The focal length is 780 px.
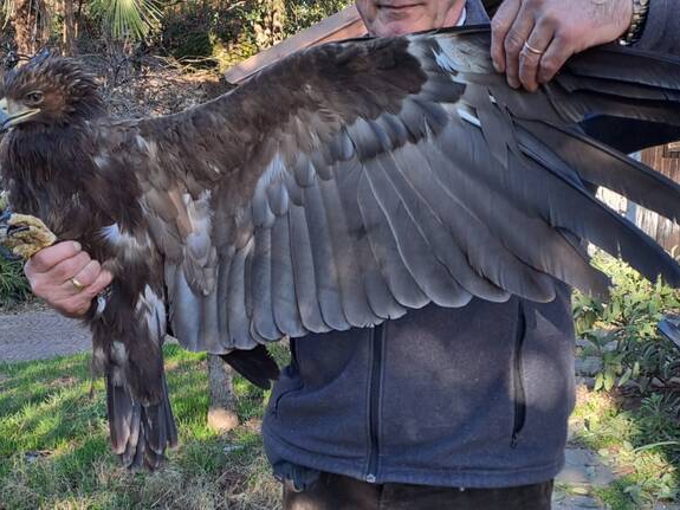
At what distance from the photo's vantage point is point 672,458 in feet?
15.2

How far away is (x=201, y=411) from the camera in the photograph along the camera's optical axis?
5.37 m

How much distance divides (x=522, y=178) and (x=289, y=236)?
2.34 feet

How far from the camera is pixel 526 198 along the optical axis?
5.95 feet

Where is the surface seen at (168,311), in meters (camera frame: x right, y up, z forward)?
(-0.54, -0.18, 2.46)

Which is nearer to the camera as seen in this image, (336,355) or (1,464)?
(336,355)

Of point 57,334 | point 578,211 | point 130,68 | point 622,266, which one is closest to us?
point 578,211

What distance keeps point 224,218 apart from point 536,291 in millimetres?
1010

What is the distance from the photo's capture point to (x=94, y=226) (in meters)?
2.37

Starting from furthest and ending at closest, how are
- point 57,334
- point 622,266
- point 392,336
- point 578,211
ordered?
1. point 57,334
2. point 622,266
3. point 392,336
4. point 578,211

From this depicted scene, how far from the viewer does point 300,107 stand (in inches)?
83.4

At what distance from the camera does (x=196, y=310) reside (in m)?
2.39

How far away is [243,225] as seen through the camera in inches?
91.9

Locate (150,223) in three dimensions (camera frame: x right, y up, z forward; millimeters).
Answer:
(-584, 99, 2410)

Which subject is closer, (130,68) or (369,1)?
(369,1)

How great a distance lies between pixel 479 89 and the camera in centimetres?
189

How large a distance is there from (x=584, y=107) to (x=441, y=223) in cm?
44

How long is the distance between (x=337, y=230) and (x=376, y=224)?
0.13 metres

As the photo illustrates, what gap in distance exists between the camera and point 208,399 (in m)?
5.30

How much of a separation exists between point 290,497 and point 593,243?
125cm

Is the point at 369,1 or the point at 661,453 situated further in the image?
the point at 661,453

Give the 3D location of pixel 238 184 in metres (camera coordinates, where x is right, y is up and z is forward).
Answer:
(-0.30, 0.21, 2.31)

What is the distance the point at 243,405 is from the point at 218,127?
140 inches
